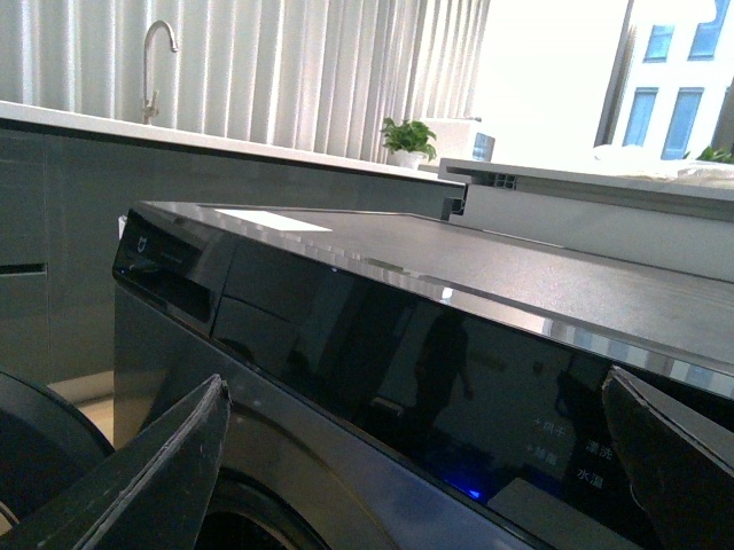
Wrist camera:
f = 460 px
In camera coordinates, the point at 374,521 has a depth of 30 cm.
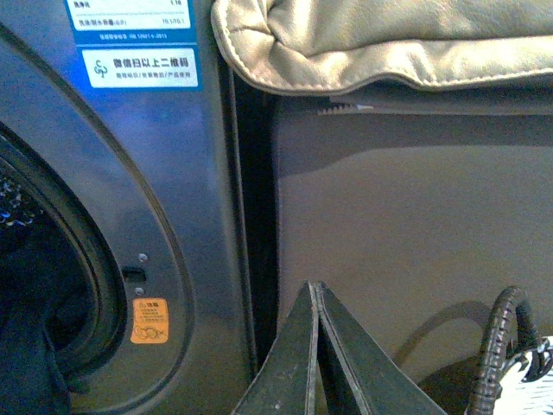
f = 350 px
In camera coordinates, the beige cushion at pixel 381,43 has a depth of 18 cm.
